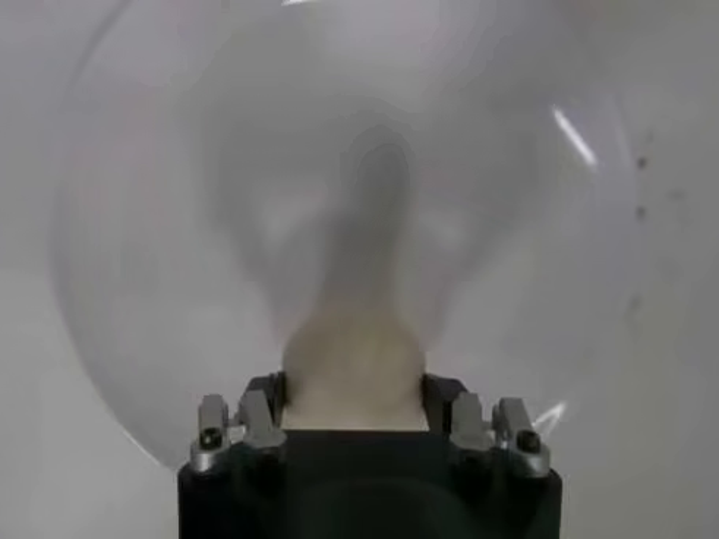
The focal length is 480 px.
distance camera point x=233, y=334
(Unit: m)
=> 0.257
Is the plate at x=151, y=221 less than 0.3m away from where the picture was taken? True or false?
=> True
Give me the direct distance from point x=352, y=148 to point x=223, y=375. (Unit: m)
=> 0.142
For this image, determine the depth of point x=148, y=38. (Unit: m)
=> 0.224
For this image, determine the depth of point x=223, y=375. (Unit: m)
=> 0.258
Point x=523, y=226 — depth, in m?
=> 0.277
